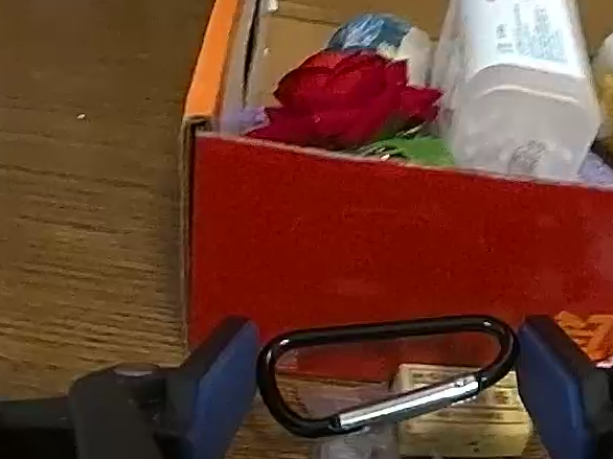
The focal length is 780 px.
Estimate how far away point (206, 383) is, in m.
0.105
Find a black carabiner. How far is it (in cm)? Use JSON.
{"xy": [484, 321], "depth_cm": 16.0}
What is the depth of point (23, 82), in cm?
28.8
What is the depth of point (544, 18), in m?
0.244
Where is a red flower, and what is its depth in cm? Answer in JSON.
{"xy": [339, 99], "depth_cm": 22.2}
